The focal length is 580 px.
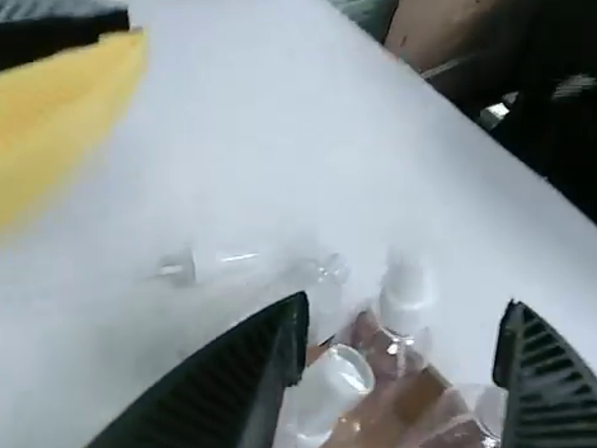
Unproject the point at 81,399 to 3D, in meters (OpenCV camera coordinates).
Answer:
(-0.107, 0.087, 0.295)

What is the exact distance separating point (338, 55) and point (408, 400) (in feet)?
1.123

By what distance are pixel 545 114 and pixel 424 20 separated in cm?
61.1

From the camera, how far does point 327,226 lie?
39.7 centimetres

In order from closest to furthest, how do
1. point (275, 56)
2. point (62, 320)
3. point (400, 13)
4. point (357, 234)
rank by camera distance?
point (62, 320)
point (357, 234)
point (275, 56)
point (400, 13)

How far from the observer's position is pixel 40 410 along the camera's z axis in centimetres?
28.8

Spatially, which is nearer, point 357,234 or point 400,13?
point 357,234

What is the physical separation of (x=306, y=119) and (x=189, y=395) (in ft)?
1.247

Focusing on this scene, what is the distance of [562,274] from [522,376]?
342mm

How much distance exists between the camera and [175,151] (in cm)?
41.1

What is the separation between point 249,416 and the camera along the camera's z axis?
94 mm

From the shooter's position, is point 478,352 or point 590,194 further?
point 590,194

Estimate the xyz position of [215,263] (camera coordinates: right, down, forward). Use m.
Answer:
(-0.051, 0.024, 0.361)

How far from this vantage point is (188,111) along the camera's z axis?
17.33 inches

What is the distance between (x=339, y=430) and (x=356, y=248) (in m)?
0.126

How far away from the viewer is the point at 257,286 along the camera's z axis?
14.03 inches

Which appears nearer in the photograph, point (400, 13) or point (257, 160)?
point (257, 160)

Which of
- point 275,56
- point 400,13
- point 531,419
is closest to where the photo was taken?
point 531,419

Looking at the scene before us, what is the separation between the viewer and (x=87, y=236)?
354 millimetres

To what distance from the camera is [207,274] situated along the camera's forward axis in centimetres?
35.5

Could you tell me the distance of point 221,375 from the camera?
105 millimetres

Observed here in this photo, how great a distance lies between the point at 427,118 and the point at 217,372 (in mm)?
424

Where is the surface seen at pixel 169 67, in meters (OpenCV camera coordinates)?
(-0.102, -0.125, 0.466)
